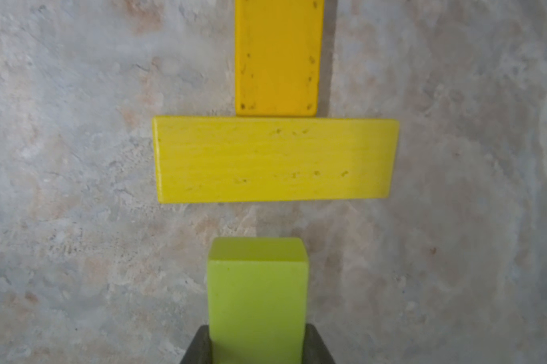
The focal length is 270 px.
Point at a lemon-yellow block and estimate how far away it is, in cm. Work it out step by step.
Location: (222, 159)
Edges: (154, 159), (394, 159)
Span in pixels = 394 − 154 = 240 px
Physical span ≈ 9.2 cm
Depth = focal length × physical span / span in pixels = 270 × 9.2 / 240 = 10.3 cm
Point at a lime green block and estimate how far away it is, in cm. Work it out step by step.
Location: (256, 269)
Edges: (209, 322), (304, 322)
Span in pixels = 304 − 209 = 95 px
Physical span ≈ 2.8 cm
Depth = focal length × physical span / span in pixels = 270 × 2.8 / 95 = 8.0 cm
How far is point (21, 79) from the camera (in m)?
0.097
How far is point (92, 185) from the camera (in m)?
0.110
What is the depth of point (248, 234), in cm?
12.6
